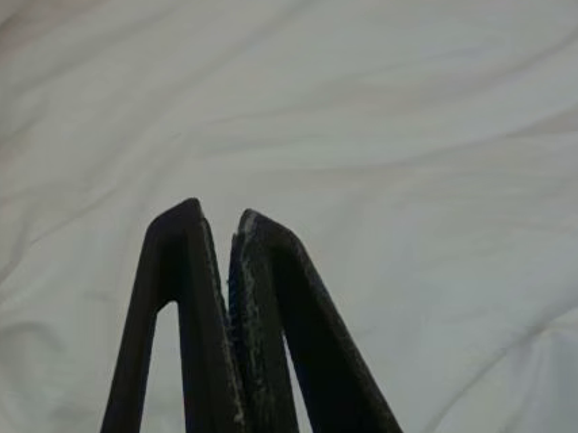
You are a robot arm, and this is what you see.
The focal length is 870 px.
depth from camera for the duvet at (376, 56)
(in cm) 51 centimetres
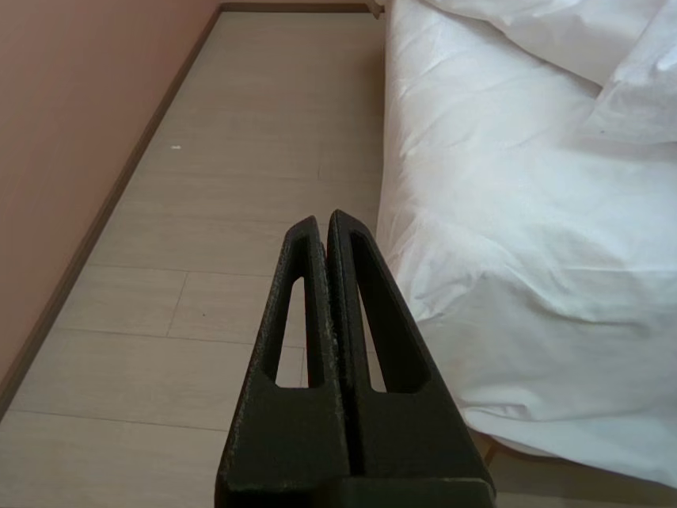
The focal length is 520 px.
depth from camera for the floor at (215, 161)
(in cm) 157 centimetres
